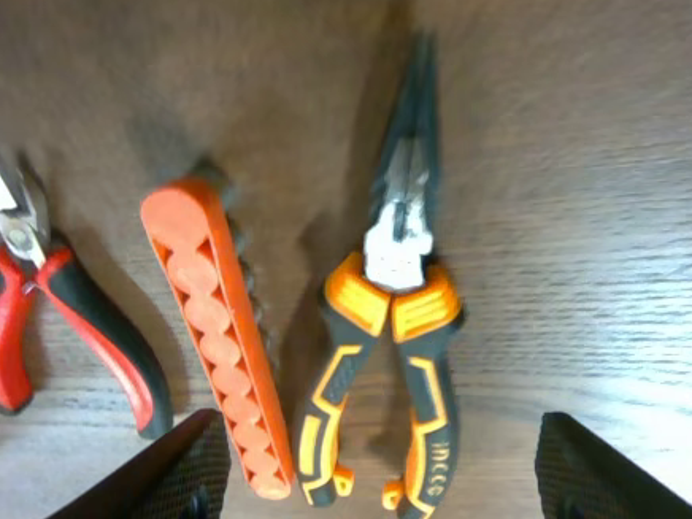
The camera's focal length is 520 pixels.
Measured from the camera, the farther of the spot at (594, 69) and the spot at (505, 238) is the spot at (505, 238).
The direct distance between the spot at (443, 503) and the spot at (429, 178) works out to 14.4 cm.
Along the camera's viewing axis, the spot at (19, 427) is 23.6 cm out.
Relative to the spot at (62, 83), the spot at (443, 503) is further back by 5.8 cm.
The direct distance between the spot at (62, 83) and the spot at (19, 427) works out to 16.4 cm.
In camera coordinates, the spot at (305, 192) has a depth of 15.1 cm.
